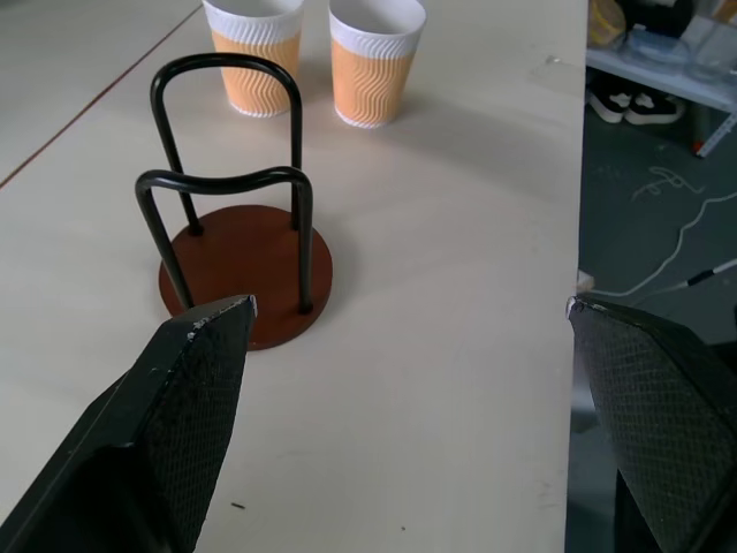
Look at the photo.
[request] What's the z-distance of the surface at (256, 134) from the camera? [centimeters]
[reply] I'd estimate 35.5 cm.
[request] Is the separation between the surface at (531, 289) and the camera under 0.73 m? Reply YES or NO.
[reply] YES
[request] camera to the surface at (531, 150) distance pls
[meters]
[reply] The surface at (531, 150) sits about 0.391 m away.
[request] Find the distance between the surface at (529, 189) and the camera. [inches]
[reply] It's 14.3 in away.
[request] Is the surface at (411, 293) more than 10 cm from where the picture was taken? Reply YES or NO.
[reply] YES
